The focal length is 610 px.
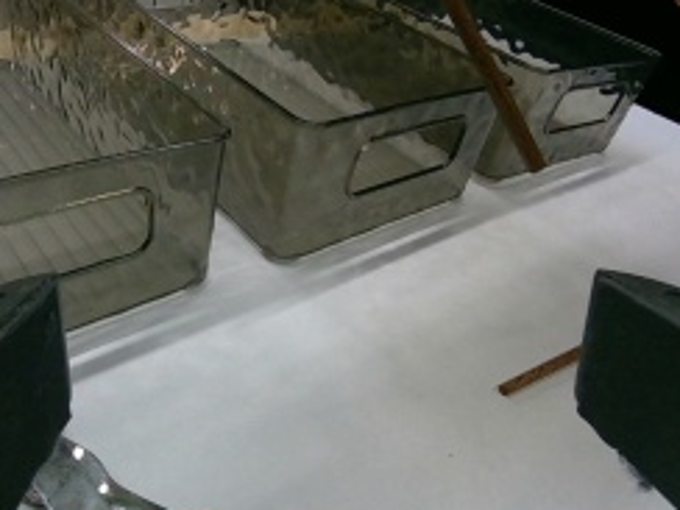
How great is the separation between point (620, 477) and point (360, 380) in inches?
4.10

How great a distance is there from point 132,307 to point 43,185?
0.08m

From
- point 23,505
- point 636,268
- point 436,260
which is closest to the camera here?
point 23,505

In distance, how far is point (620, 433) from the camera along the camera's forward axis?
0.290 ft

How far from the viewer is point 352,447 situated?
223 mm

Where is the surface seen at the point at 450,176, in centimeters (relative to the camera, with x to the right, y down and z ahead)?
(6.2, -4.5, 35.5)

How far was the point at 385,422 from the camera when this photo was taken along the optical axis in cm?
23.5

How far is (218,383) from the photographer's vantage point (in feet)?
0.76

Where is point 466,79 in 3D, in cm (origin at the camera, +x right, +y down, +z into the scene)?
(7.2, -10.2, 35.9)

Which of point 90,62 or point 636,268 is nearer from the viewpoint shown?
point 90,62

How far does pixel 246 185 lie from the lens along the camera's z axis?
288 mm

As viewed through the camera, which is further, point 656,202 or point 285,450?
point 656,202

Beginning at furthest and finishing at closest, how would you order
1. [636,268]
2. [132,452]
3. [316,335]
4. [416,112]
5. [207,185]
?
1. [636,268]
2. [416,112]
3. [316,335]
4. [207,185]
5. [132,452]

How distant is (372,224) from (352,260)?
0.088 feet

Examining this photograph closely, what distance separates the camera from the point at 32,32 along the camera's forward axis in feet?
1.14

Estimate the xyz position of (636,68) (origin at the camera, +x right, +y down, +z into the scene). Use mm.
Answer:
(198, -126, 428)

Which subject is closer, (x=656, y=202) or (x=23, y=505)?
(x=23, y=505)

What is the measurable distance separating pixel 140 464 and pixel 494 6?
0.48m

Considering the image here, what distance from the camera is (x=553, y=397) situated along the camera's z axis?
10.55 inches

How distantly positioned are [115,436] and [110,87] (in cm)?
17.5

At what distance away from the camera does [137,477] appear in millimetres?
192

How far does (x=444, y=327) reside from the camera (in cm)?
28.7
